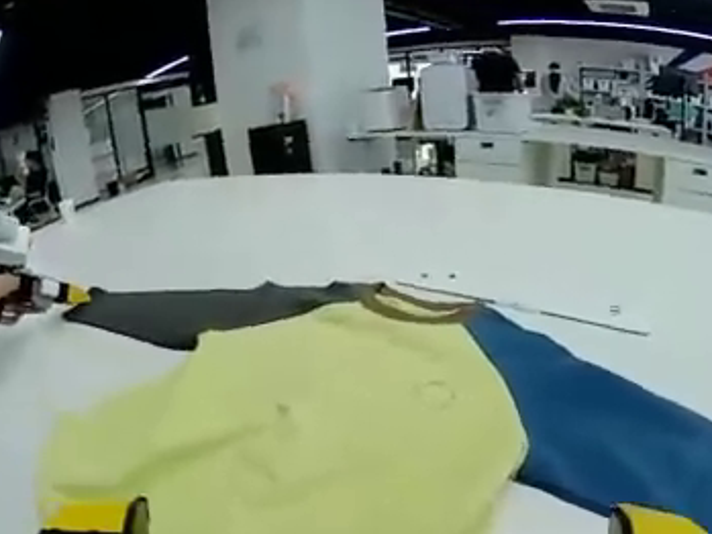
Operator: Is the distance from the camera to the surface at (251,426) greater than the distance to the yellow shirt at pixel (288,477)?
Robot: yes
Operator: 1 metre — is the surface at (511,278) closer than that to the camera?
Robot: yes
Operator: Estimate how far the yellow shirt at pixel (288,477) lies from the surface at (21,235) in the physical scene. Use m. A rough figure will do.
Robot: About 0.54 metres, straight-line.
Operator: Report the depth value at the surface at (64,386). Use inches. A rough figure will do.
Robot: It's about 15 inches away.
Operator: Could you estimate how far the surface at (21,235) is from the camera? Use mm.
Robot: Close to 484 millimetres.
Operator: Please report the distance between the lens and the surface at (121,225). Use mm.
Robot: Close to 1064 millimetres.
